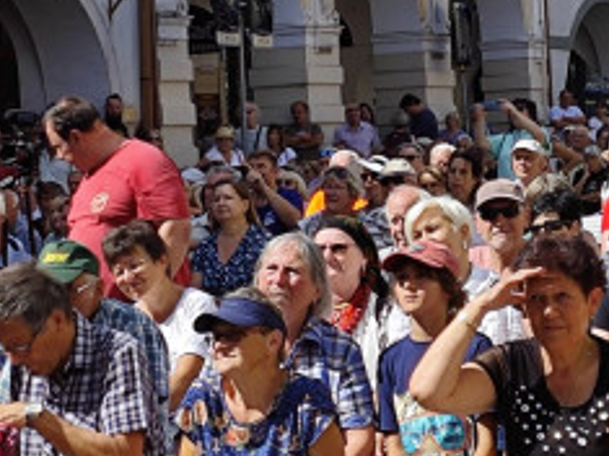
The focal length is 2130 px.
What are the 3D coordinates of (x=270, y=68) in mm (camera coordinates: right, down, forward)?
(-362, -1744, 23492)

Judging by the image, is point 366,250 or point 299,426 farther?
point 366,250

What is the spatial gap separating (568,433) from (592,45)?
2769 cm

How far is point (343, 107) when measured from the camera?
79.8ft

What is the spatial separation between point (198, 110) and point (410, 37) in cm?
345

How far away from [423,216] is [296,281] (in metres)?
1.29

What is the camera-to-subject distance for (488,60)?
28305 millimetres

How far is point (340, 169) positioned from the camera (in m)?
11.7

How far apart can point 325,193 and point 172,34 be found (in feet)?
33.2

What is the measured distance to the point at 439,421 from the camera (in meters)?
6.78

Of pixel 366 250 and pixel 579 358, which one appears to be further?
pixel 366 250

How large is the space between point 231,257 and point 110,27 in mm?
10965

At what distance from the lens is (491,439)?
6.06 metres

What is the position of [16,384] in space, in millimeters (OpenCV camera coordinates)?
(-836, 460, 6397)

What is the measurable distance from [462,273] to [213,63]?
17139mm

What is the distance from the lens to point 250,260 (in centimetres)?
997

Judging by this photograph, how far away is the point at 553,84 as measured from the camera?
28930mm

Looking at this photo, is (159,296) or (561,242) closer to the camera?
(561,242)

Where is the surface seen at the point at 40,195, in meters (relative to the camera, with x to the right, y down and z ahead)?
(-1.90, -0.24, 15.79)

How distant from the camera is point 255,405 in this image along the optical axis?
5991mm

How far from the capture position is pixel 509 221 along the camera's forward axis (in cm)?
843
